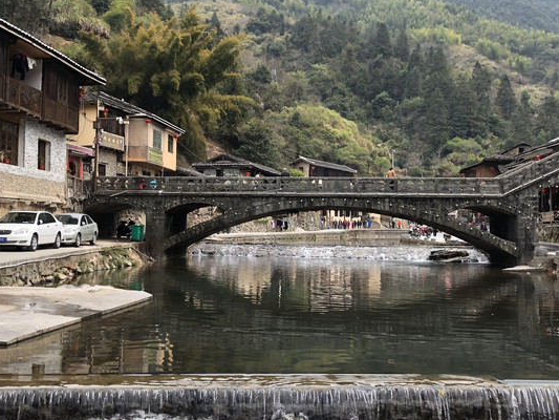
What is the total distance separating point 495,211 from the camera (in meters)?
39.7

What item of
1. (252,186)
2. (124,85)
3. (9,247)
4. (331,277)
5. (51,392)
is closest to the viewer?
(51,392)

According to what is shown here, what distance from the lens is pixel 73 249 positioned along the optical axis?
92.8 ft

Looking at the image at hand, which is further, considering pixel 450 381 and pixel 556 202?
pixel 556 202

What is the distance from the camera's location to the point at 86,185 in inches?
1527

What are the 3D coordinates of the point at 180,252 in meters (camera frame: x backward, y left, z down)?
(-43.93, 7.77, 3.34)

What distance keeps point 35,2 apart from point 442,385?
214ft

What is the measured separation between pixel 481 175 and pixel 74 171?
5849cm

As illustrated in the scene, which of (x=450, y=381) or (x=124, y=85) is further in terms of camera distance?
(x=124, y=85)

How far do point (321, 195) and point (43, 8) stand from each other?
45.6 m

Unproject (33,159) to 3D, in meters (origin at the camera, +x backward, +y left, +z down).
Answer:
(-30.87, 13.83, -2.85)

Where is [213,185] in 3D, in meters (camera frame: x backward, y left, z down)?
(-38.20, 4.53, -1.68)

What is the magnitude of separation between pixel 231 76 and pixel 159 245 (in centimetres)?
2720

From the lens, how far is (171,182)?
38.4 meters

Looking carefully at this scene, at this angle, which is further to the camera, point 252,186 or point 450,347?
point 252,186

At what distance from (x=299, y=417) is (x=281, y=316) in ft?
31.9

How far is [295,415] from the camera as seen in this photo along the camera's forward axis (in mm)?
9477

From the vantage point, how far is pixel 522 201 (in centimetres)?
3718

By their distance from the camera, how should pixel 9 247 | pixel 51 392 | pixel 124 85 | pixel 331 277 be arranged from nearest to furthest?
pixel 51 392 → pixel 9 247 → pixel 331 277 → pixel 124 85

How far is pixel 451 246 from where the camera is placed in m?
57.4

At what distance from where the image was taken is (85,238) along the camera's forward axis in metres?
33.0

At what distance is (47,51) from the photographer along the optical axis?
28.0m

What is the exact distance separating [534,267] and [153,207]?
982 inches
